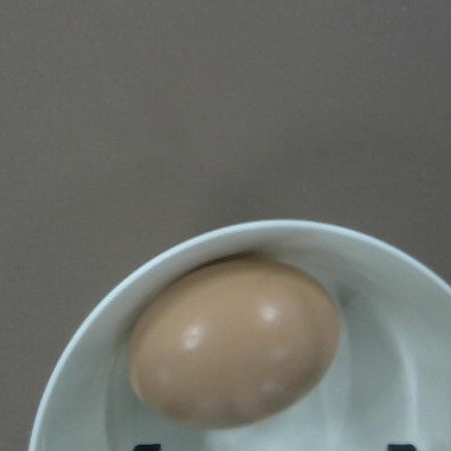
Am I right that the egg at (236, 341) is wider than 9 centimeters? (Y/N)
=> N
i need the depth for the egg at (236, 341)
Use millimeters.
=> Somewhere near 139 millimeters.
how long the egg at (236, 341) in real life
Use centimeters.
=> Approximately 6.0 centimeters.
